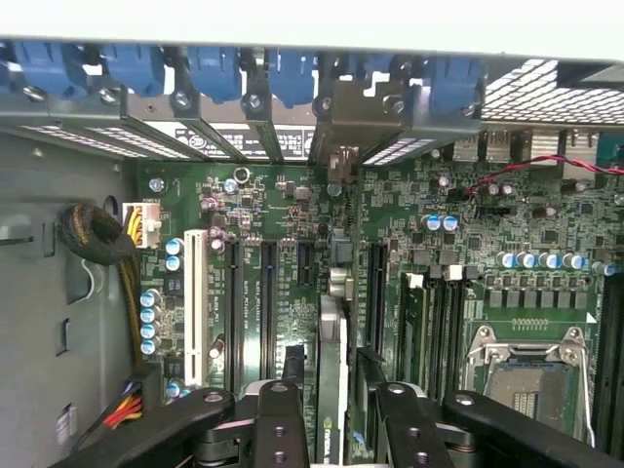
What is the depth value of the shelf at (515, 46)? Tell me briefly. I don't see any shelf in this image.
Does the surface at (18, 448) sit beyond the 300 mm mark from the camera? True or false? False
How far is the surface at (255, 262) located from the processor socket at (522, 381)? Tell me briefly. roughly 176 mm
Find the green motherboard. Give the pixel, then the depth in mm. (458, 195), 210 mm
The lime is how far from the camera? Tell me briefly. I don't see any lime in this image.
